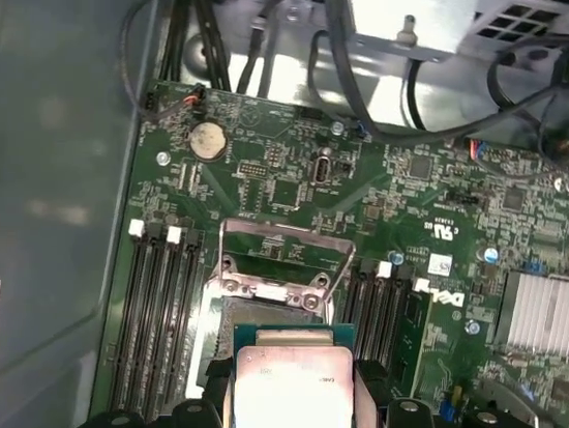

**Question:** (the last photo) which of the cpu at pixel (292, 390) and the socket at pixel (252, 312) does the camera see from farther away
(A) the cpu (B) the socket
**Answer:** B

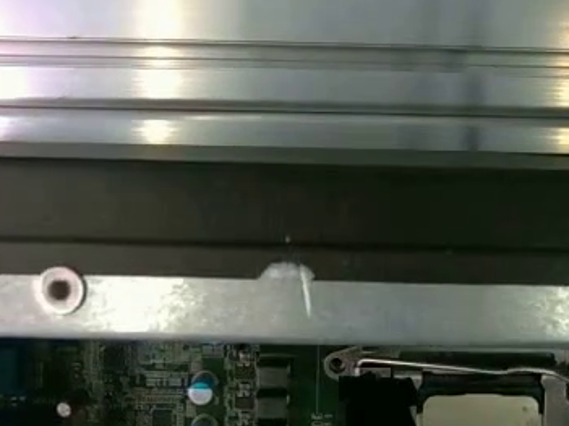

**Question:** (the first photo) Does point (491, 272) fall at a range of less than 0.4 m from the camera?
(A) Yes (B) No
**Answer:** A

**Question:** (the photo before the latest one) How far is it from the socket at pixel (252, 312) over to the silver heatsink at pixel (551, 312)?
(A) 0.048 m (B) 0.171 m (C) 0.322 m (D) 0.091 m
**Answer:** B

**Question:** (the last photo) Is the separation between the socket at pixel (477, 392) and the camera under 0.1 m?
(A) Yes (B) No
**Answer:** B

